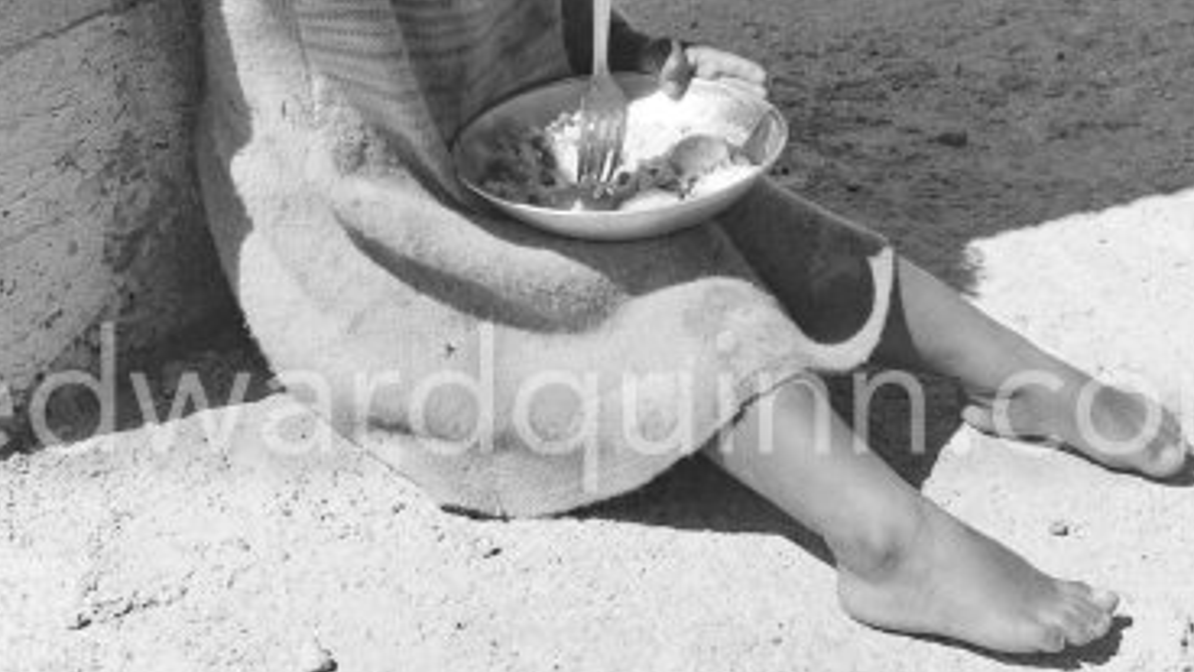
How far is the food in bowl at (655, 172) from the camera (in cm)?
321.9
